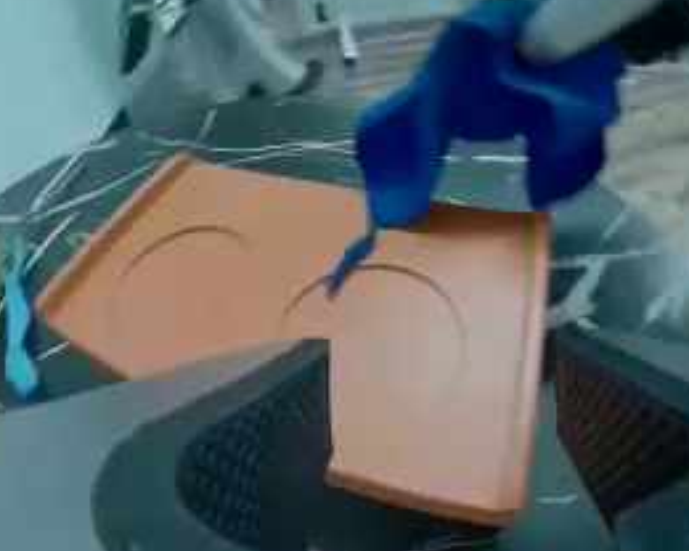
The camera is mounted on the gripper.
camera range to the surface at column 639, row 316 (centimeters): 21.7
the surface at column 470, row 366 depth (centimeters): 17.8
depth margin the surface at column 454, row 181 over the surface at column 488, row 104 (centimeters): 14.5
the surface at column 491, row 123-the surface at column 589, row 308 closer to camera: surface at column 491, row 123
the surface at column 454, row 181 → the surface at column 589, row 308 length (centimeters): 14.8
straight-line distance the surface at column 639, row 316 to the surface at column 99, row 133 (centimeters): 206.3
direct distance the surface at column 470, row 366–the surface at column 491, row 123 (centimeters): 11.7
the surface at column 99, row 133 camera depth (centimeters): 168.2
